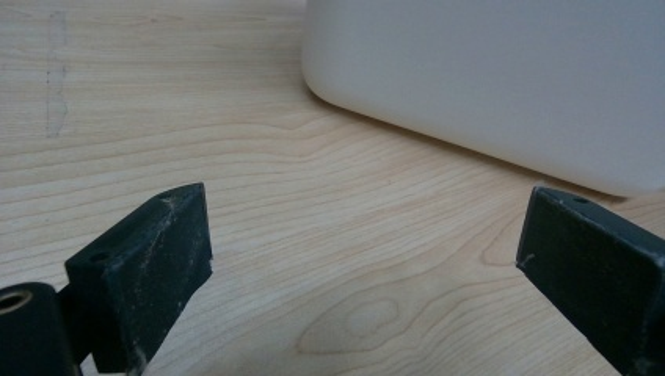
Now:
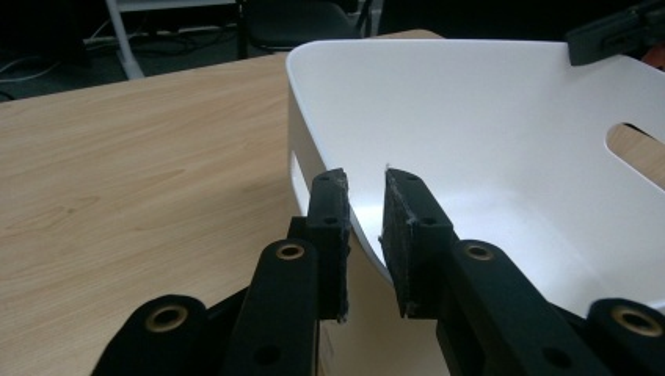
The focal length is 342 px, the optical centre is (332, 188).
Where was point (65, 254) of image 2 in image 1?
[146, 46]
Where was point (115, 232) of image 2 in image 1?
[195, 42]
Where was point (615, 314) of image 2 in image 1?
on the gripper
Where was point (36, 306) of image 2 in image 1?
[116, 72]
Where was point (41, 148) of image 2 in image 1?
out of view
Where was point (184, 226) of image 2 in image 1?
[262, 53]
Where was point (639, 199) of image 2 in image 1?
out of view
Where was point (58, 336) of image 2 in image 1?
[134, 95]
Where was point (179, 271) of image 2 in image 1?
[255, 81]
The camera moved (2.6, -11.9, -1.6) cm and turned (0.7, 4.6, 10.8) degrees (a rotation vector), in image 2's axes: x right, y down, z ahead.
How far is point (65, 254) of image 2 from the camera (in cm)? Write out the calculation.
Same point in image 1: (146, 46)
Lens distortion: small
Without the rotation = (146, 46) rotated by (-0.7, -4.6, -10.8) degrees = (85, 85)
Parallax in y = 85 - 254 = -169 px
Pixels from centre = 85 - 188 = -103 px
Depth = (focal length · move down - pixels from centre · move ahead) / parallax = (342 · (-11.9) - (-103) · (-1.6)) / (-169) = (-4069.8 - 164.8) / (-169) = -4234.6 / (-169) = 25.1 cm
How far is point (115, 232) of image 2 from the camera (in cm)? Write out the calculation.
Same point in image 1: (195, 42)
Lens distortion: small
Without the rotation = (195, 42) rotated by (-0.7, -4.6, -10.8) degrees = (137, 73)
Parallax in y = 73 - 232 = -159 px
Pixels from centre = 73 - 188 = -115 px
Depth = (focal length · move down - pixels from centre · move ahead) / parallax = (342 · (-11.9) - (-115) · (-1.6)) / (-159) = (-4069.8 - 184) / (-159) = -4253.8 / (-159) = 26.8 cm
